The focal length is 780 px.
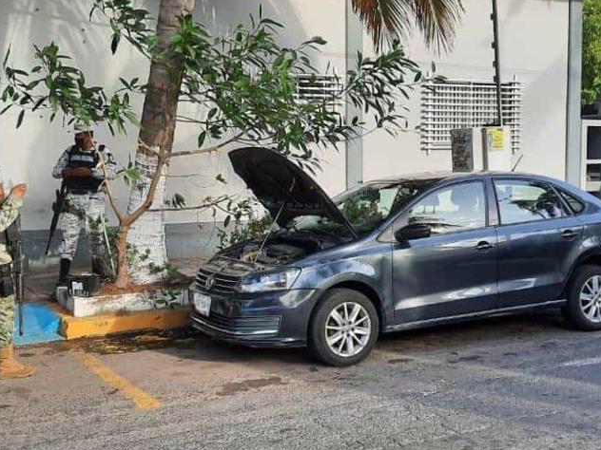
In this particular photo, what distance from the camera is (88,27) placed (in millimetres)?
10733

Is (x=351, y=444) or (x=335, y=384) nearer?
(x=351, y=444)

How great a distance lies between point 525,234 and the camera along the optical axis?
7.14 meters

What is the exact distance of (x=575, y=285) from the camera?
7369mm

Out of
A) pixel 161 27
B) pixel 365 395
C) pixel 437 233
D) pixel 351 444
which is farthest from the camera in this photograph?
pixel 161 27

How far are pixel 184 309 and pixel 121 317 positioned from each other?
25.7 inches

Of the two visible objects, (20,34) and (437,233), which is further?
(20,34)

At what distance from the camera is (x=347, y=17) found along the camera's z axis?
12.5 m

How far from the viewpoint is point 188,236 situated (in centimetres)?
1150

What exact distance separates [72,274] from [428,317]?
158 inches

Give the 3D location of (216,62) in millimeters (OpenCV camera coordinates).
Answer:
(-817, -1584, 7567)

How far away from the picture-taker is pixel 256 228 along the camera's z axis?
8.75 m

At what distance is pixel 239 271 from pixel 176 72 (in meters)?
2.19

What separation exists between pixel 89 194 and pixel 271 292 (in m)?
3.59

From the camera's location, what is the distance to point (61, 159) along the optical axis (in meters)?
8.95

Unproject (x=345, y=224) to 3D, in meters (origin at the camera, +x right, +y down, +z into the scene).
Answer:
(0.38, 0.00, 6.63)

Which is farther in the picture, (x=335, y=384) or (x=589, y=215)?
(x=589, y=215)

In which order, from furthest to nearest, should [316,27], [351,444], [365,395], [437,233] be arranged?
[316,27]
[437,233]
[365,395]
[351,444]

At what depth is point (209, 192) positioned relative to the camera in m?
11.6

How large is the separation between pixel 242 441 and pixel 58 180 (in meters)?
6.83

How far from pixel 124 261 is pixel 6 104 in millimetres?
3365

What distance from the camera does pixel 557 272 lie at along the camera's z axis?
728 centimetres

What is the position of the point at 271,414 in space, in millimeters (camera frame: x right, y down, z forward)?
(-194, 1268, 5243)
